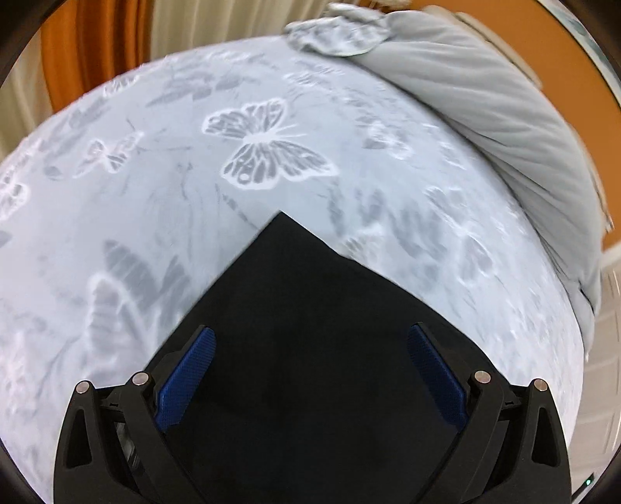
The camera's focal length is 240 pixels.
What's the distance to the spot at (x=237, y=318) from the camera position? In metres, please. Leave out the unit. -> 0.13
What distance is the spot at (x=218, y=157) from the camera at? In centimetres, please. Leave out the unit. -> 16
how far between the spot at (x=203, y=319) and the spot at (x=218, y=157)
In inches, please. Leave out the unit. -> 5
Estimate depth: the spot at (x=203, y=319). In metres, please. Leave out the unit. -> 0.12
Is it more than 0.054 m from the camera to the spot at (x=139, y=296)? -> Yep
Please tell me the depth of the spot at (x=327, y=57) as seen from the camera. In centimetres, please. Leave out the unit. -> 32
